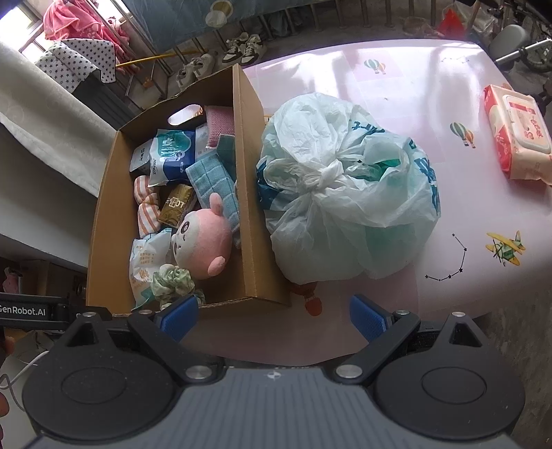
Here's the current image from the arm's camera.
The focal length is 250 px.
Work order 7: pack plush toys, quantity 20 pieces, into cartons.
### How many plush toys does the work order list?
The work order lists 20 pieces.

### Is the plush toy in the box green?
No, it's pink.

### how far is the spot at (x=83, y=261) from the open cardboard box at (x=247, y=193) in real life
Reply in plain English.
The estimated distance from the spot at (x=83, y=261) to the open cardboard box at (x=247, y=193) is 80.6 centimetres.

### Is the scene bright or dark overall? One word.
Bright

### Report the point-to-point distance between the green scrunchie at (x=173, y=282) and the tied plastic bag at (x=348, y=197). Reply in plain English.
The green scrunchie at (x=173, y=282) and the tied plastic bag at (x=348, y=197) sit about 23.4 centimetres from each other.

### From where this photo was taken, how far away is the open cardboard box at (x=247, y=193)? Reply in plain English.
Along the camera's viewing axis, the open cardboard box at (x=247, y=193) is 25.5 centimetres out.

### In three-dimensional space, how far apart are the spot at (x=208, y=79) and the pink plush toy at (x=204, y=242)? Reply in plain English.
The distance separating the spot at (x=208, y=79) and the pink plush toy at (x=204, y=242) is roughly 28.1 centimetres.

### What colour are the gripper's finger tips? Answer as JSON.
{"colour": "blue"}

